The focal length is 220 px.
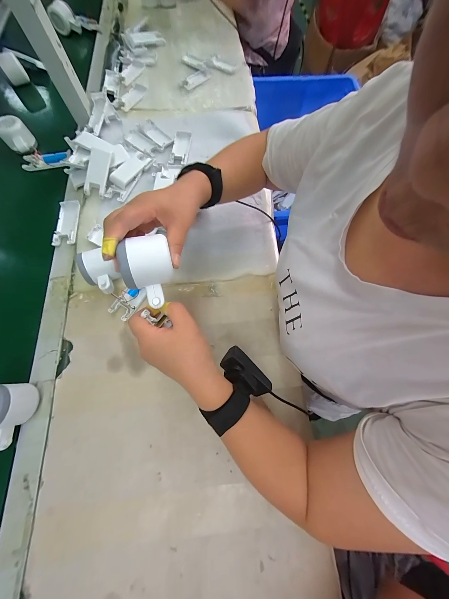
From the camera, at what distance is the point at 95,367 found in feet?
1.19

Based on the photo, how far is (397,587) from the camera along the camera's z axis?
0.819 ft

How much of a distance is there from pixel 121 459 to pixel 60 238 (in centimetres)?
40.9

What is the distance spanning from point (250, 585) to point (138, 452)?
0.720 ft

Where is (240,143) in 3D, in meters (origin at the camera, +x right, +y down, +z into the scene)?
(0.026, -0.243, 0.337)

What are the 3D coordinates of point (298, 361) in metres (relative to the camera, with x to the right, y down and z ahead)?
(0.093, 0.077, 0.271)

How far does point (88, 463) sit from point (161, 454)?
0.10m

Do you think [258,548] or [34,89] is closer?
[258,548]

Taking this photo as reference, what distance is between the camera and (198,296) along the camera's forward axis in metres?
0.41

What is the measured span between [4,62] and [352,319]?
0.93 meters

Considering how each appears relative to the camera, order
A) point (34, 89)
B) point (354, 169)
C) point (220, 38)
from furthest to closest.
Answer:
point (220, 38) > point (34, 89) > point (354, 169)

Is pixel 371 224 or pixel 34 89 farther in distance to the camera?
pixel 34 89

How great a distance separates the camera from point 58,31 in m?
0.62

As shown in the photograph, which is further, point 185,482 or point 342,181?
point 185,482

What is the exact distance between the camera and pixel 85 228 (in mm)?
437

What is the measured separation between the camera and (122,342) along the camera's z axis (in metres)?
0.38

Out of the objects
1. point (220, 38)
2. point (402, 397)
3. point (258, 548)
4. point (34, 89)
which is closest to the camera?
point (402, 397)

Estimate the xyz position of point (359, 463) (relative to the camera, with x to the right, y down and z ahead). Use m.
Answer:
(0.118, 0.143, 0.188)

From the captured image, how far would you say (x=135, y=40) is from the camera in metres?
0.59

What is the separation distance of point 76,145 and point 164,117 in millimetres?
232

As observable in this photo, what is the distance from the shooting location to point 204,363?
242mm

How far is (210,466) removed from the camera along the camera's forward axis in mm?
323

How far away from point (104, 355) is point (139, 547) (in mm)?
268
